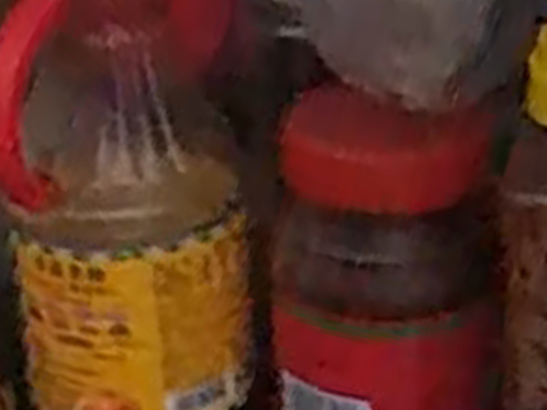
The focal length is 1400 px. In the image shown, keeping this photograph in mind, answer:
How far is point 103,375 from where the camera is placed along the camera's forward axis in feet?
1.82

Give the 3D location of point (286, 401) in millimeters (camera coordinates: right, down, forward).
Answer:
(5, 77, 548)

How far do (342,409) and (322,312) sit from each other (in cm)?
3.8

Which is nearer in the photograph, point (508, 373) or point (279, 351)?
point (508, 373)

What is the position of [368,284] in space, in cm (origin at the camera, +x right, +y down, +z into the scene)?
(3.5, 2.9, 52.0)

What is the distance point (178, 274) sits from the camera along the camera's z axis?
53.2 centimetres

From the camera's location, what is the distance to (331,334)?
0.54m

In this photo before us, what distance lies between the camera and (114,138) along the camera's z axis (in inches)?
20.88

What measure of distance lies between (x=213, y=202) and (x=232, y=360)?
64mm

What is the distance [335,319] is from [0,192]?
142 millimetres

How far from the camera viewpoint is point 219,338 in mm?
549

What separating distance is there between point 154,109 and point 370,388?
13.3 cm

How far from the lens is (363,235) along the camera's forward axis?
1.687ft

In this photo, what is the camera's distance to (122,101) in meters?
0.53

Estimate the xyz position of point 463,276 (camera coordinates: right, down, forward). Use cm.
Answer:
(6.6, 2.5, 48.5)

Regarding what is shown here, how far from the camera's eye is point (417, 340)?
0.51 meters

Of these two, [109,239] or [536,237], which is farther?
[109,239]

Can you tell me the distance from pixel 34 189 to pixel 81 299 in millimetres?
48

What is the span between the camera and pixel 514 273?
0.46 meters

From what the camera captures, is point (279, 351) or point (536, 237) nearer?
point (536, 237)

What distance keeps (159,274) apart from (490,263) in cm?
13.1
